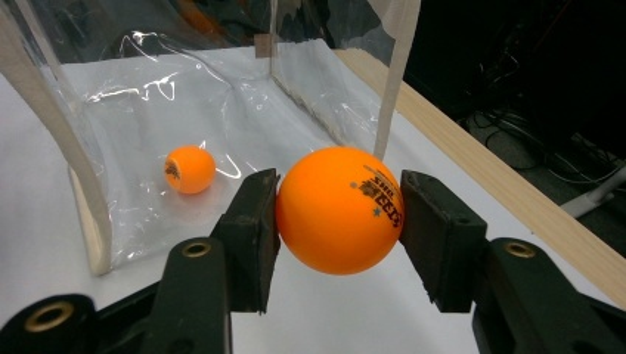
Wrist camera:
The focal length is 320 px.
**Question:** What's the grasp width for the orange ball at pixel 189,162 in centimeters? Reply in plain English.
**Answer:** I'd put it at 3.8 cm.

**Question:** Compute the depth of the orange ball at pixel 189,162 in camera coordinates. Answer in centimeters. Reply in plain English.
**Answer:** Its depth is about 24.9 cm.

